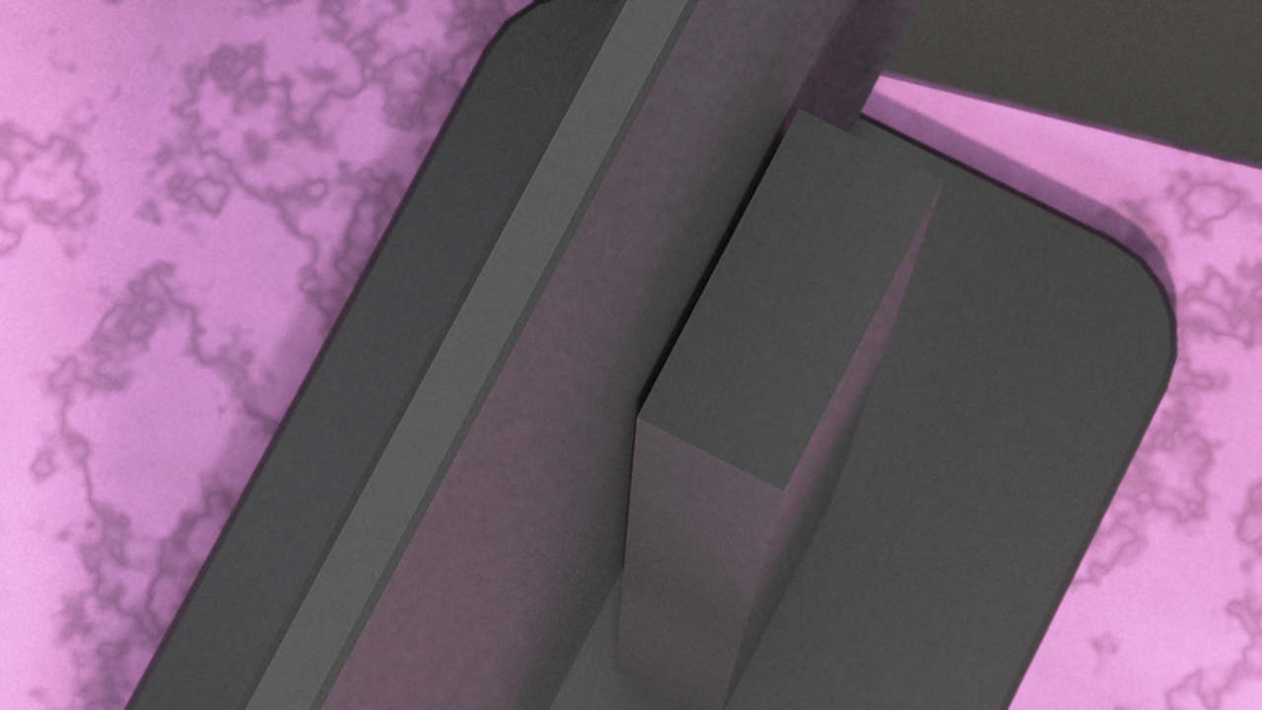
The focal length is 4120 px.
Work out how far the point at (913, 7) is from the camera's viewpoint.
Around 802 mm
As seen in the photo, which lies farther from the camera: the point at (615, 467) or the point at (179, 555)?
The point at (179, 555)
Please compute the straight-line distance between the point at (615, 467) and the point at (1257, 590).
Around 291 mm
Can you see whether the point at (512, 441) or the point at (1257, 590) is farther from the camera?
The point at (1257, 590)
Assess if the point at (968, 35) is at a larger distance from the camera than the point at (1087, 470).
Yes
How much is the distance from the point at (1087, 470) to the point at (512, 441)?
Around 426 mm
What distance separates the point at (179, 555) from the point at (968, 35)?
Around 609 mm
